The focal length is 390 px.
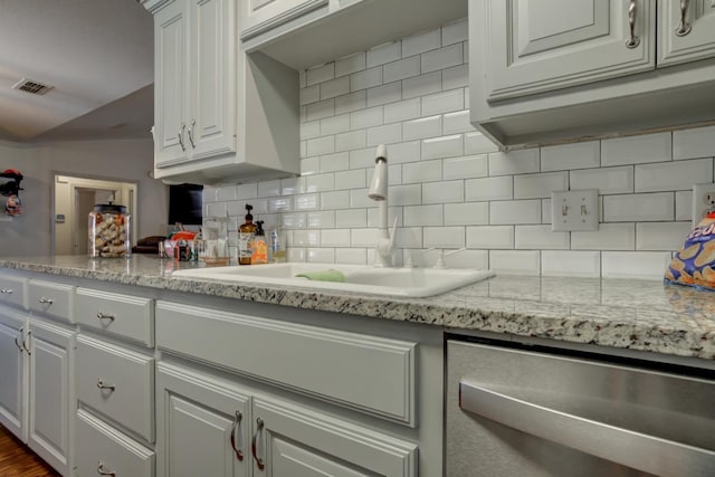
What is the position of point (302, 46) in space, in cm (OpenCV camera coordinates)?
(-21, -73, 148)

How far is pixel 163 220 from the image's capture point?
22.8ft

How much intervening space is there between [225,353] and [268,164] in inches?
33.6

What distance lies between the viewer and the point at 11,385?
1874 mm

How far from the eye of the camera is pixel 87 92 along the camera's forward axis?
3787 mm

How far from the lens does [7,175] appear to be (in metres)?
5.14

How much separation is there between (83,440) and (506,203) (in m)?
1.70

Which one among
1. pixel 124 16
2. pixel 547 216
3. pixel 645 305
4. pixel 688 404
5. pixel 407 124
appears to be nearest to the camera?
pixel 688 404

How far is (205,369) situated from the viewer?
104cm

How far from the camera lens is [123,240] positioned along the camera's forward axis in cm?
216

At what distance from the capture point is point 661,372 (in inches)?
19.3

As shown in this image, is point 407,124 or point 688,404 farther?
point 407,124

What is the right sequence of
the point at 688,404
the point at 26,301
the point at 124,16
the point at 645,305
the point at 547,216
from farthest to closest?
the point at 124,16, the point at 26,301, the point at 547,216, the point at 645,305, the point at 688,404

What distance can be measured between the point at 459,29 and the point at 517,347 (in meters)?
1.11

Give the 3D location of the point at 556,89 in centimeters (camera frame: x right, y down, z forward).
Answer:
(44, -33, 86)

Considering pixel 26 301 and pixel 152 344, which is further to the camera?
pixel 26 301

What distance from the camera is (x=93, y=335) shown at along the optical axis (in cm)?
140

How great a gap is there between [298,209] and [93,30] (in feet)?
7.42

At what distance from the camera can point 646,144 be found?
1021 millimetres

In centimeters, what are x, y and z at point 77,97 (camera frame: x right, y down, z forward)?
(-281, -141, 392)

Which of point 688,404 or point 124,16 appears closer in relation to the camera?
point 688,404

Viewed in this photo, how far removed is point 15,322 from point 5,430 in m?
0.73

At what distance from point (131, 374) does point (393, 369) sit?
951 millimetres
